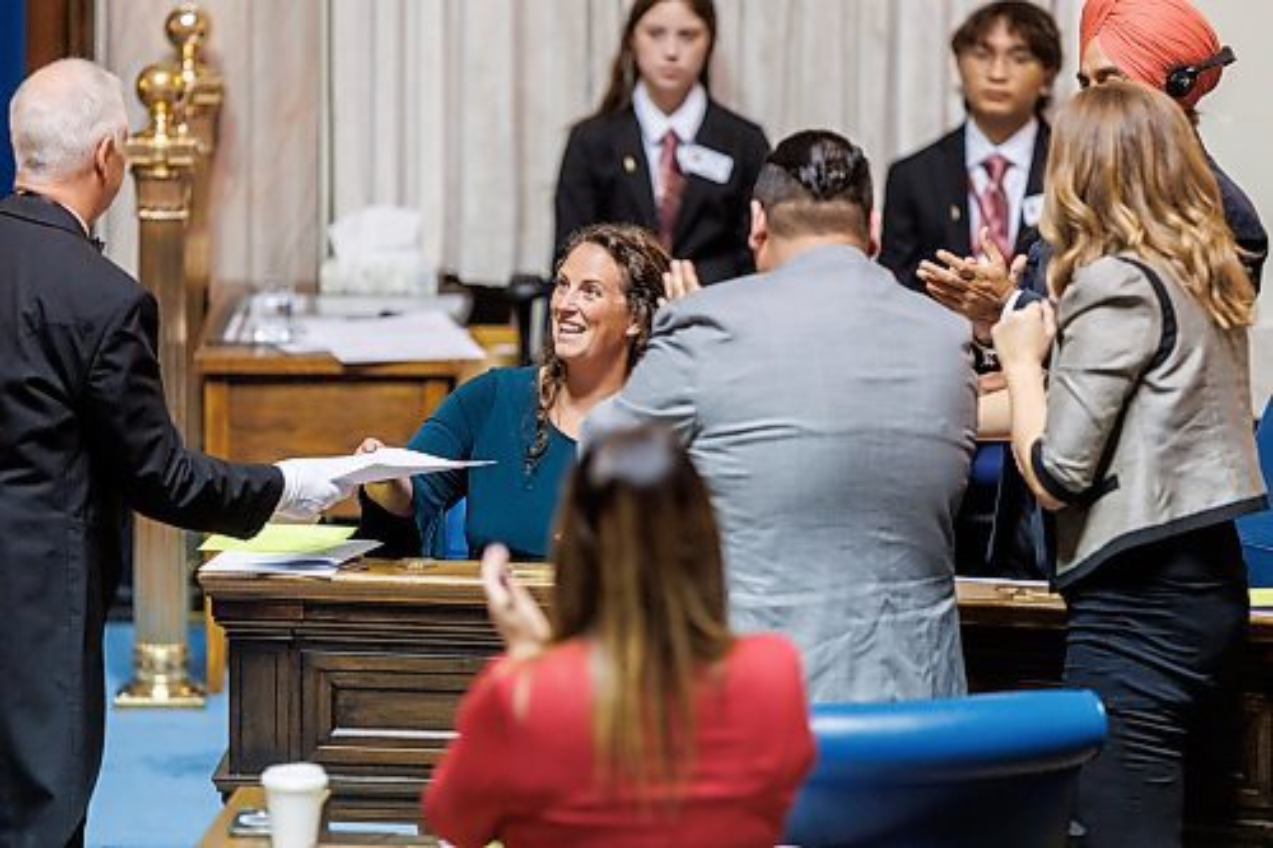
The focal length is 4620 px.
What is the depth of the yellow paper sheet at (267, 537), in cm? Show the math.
Edge pixels: (206, 538), (350, 537)
True size ≈ 23.0 cm
Size in the image = √((350 − 206)² + (538 − 537)²) = 144 px
Distance from the camera = focal length × true size ÷ size in the image = 4620 × 23.0 ÷ 144 = 737.9 cm
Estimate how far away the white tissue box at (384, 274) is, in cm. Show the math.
Edge pixels: (320, 273), (436, 273)
True size ≈ 31.5 cm
Size in the image = 436 − 320 = 116 px
Distance from the camera = focal length × true size ÷ size in the image = 4620 × 31.5 ÷ 116 = 1254.6 cm
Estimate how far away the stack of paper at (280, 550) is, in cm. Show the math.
Edge pixels: (203, 541), (379, 547)
True size ≈ 27.3 cm
Size in the image = √((379 − 203)² + (547 − 541)²) = 176 px
Distance from the camera = focal length × true size ÷ size in the image = 4620 × 27.3 ÷ 176 = 716.6 cm
